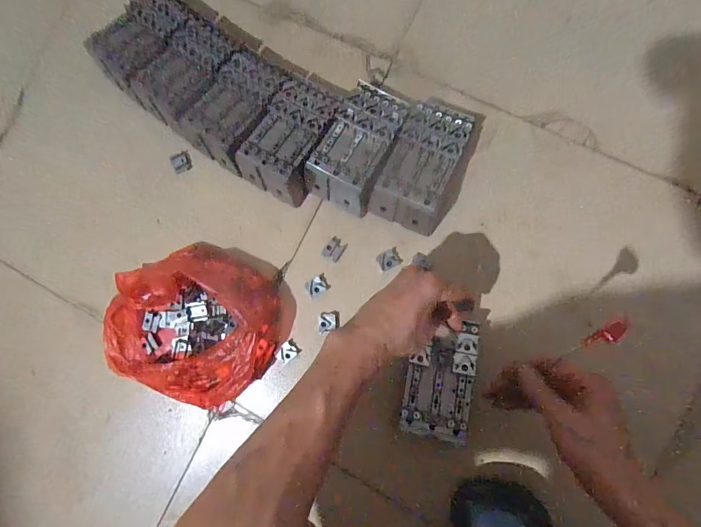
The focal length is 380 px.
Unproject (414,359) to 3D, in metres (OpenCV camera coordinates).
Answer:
(0.074, 0.110, 0.434)

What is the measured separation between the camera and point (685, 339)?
0.436 metres

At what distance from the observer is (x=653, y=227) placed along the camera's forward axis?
441mm

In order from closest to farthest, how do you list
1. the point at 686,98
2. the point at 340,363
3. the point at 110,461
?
the point at 340,363, the point at 686,98, the point at 110,461

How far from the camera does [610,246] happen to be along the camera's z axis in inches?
17.77

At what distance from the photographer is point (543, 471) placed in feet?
1.491

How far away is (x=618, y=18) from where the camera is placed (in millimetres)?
456

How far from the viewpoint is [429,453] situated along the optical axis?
488mm

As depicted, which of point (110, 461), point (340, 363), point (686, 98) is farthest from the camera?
point (110, 461)

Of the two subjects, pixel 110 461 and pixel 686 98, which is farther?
pixel 110 461

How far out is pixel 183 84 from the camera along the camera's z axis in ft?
1.575

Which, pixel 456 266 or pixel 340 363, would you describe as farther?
pixel 456 266

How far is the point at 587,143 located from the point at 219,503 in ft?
1.719

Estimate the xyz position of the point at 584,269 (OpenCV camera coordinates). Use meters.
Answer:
(0.283, 0.007, 0.457)

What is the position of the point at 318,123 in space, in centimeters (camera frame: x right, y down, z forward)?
(-3.9, -17.0, 45.8)

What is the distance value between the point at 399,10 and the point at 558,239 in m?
0.359

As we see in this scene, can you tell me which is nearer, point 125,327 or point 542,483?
point 542,483

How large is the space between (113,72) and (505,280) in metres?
0.569

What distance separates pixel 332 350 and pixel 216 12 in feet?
1.618

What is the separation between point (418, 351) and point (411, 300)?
0.104 meters

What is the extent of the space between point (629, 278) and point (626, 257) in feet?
0.080

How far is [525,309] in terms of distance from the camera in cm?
46.4

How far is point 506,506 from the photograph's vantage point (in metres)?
0.444
